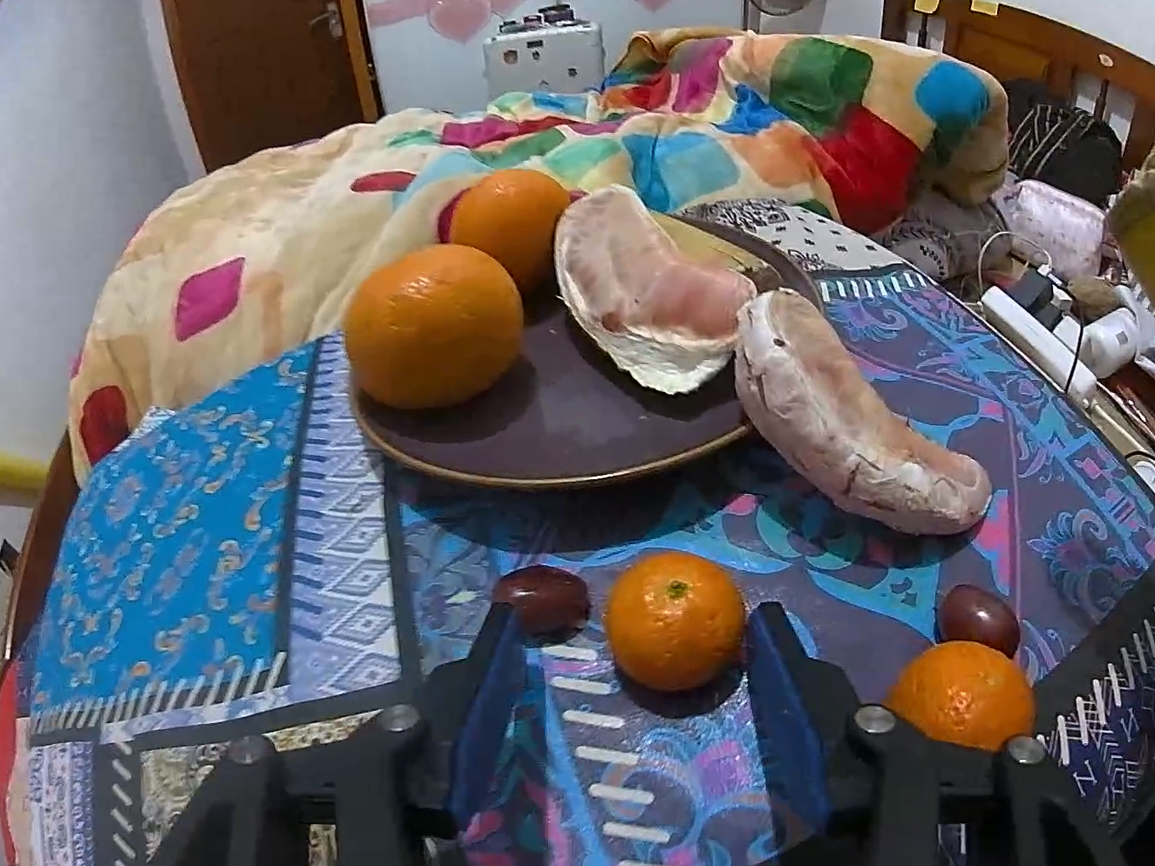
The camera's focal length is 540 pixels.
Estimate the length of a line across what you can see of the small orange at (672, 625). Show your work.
Physical size ≈ 3.3 cm
Opposite edges: (663, 692), (684, 552)
Size in pixels = √((684 − 663)² + (692 − 552)²) = 142 px
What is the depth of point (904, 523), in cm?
13.6
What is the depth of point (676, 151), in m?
0.501
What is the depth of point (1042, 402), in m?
0.183
